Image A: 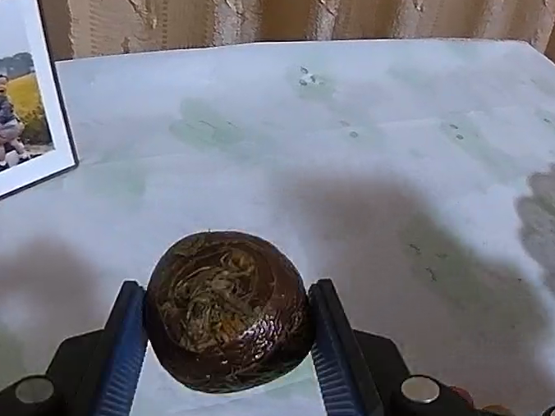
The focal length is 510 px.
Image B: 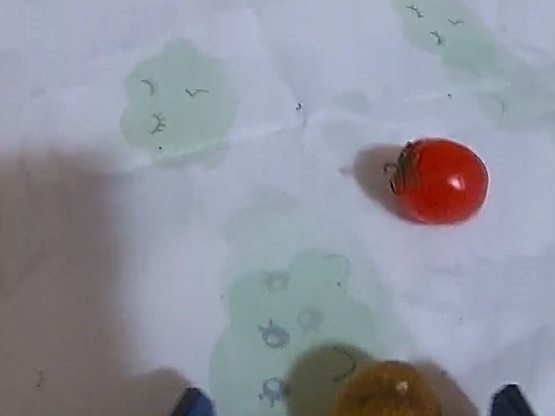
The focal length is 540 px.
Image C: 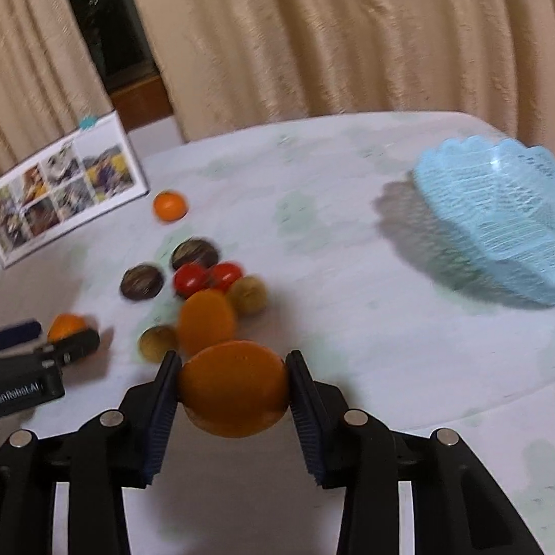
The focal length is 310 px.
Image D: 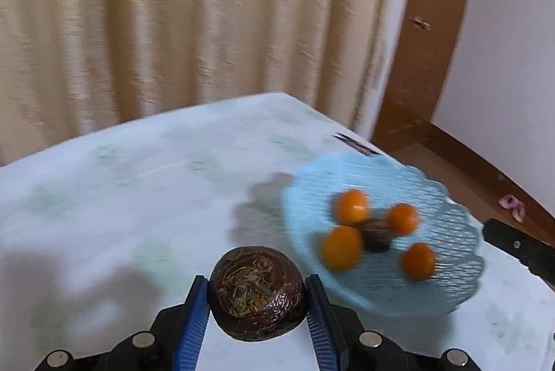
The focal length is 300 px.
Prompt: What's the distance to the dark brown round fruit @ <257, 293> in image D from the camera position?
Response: 105 mm, roughly.

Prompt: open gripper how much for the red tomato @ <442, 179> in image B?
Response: The red tomato @ <442, 179> in image B: about 29 mm.

